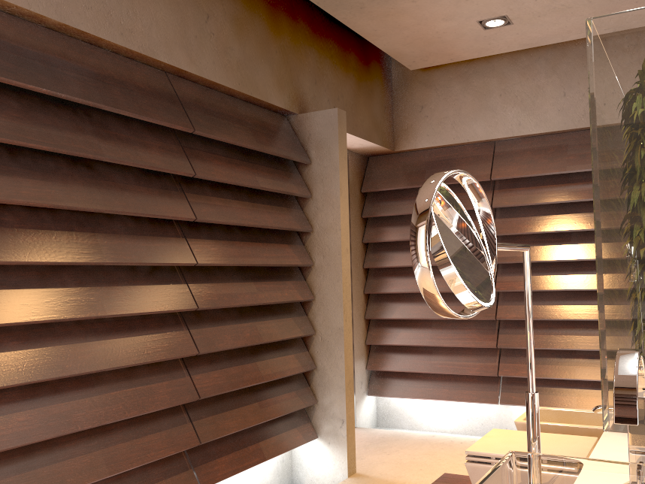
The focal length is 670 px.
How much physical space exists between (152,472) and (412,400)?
2.66 metres

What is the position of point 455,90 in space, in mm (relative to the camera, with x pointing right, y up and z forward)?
(943, 1076, 4742)

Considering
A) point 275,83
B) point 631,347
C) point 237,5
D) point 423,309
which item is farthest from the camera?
point 423,309

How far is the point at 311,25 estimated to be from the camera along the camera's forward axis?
3959mm

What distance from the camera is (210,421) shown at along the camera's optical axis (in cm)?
292

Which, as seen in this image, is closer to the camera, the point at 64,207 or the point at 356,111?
the point at 64,207

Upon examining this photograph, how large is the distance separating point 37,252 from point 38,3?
2.83ft

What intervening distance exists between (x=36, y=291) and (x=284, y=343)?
1573 mm

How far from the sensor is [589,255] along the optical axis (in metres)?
4.19

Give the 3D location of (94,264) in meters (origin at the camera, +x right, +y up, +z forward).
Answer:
(-0.81, -0.08, 2.37)

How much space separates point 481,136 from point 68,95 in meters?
3.07

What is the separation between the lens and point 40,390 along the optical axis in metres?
2.23

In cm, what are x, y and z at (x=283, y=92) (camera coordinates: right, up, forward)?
(-21, 82, 365)

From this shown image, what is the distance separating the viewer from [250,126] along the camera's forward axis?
11.0ft

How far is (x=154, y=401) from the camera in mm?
2594

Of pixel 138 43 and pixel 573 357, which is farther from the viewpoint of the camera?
pixel 573 357

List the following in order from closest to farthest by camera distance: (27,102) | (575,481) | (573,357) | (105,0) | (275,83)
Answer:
(575,481)
(27,102)
(105,0)
(275,83)
(573,357)

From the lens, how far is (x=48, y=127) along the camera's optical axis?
7.46 feet

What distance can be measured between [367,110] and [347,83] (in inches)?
12.5

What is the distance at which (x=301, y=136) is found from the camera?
3764 millimetres

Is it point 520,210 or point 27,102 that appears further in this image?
point 520,210

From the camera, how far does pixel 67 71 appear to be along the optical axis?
2375 mm

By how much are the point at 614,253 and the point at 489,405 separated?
2.99 metres
